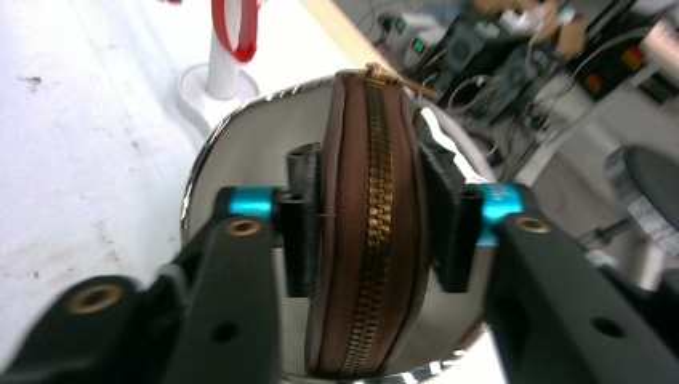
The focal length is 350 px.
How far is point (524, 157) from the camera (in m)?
1.566
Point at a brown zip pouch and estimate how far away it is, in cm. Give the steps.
Position in the image: (373, 264)
Endpoints: (322, 220), (426, 229)
Apparent size = √((426 - 322)² + (229 - 220)²) = 104 px
Actual size ≈ 2.8 cm
Depth = focal length × actual size / apparent size = 350 × 2.8 / 104 = 9.4 cm
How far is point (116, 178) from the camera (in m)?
0.202
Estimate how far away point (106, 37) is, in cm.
25.9
